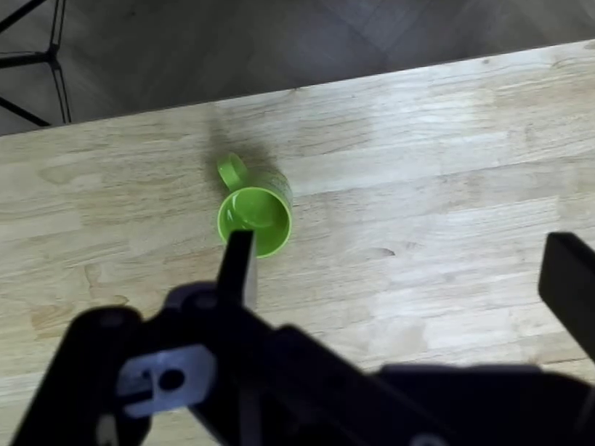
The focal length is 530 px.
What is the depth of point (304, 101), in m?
0.66
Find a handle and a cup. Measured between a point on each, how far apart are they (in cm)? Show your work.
Handle: at (232, 171), depth ≈ 60.7 cm
Cup: at (256, 208), depth ≈ 68.6 cm
Gap in the image plane ≈ 5.0 cm
Depth gap = 68.6 - 60.7 = 7.9 cm
Distance = √(gap in the image plane² + depth gap²) = √(5.0² + 7.9²) = 9.3 cm
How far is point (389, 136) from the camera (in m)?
0.67
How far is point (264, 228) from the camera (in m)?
0.68
